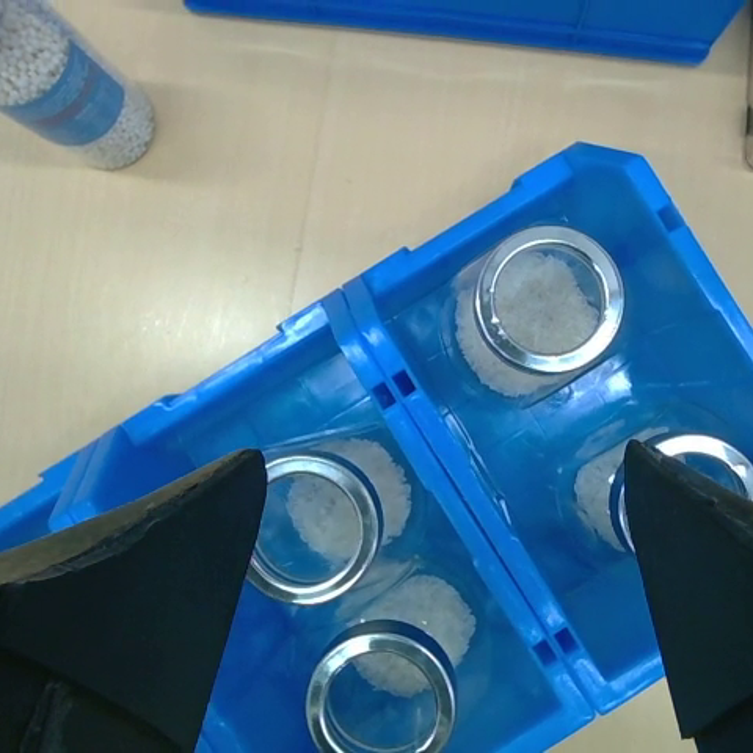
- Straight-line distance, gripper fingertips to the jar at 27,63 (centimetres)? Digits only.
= 29.1
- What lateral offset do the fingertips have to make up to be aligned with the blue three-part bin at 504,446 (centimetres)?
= right: 3.1
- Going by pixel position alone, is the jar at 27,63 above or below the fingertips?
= above
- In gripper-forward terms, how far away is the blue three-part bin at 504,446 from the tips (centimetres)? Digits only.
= 13.5
